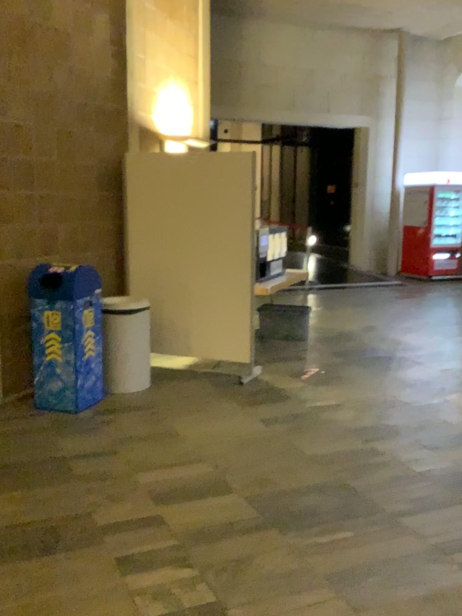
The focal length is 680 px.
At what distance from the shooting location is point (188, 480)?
3748 mm

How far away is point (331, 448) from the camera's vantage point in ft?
13.8

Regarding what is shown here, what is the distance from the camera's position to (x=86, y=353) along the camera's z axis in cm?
492

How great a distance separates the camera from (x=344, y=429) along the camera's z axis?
454 cm

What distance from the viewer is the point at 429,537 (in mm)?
3120

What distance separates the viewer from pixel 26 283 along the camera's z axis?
504cm

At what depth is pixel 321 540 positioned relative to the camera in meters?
3.09

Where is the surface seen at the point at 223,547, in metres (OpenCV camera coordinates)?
(-0.03, 1.07, 3.03)

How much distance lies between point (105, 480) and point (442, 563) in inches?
71.4

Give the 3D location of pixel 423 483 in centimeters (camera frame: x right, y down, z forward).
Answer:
(106, 97, 371)

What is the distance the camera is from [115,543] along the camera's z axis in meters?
3.06

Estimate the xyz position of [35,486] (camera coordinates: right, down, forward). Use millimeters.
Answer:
(-1038, 953, 3651)

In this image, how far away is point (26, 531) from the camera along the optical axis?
124 inches
